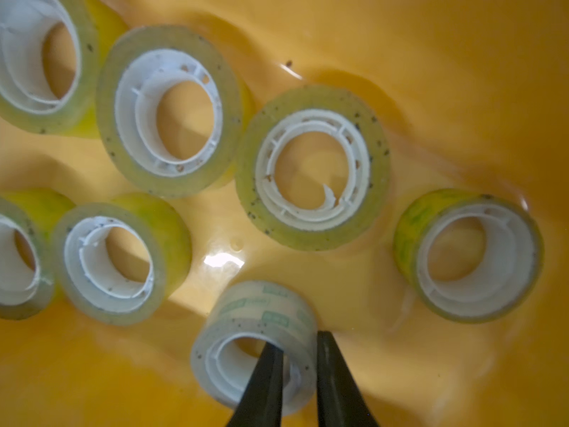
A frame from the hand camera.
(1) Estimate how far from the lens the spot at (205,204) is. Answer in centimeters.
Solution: Roughly 10.0 cm.
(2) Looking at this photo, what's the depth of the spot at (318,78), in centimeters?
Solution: Roughly 8.3 cm.
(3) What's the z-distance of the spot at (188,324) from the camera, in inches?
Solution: Roughly 4.4 in.
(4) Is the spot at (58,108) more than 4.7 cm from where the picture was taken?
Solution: Yes.
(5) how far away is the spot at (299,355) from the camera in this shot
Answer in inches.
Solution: Roughly 3.2 in.
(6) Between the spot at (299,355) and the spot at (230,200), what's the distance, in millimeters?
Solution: Roughly 59 mm.
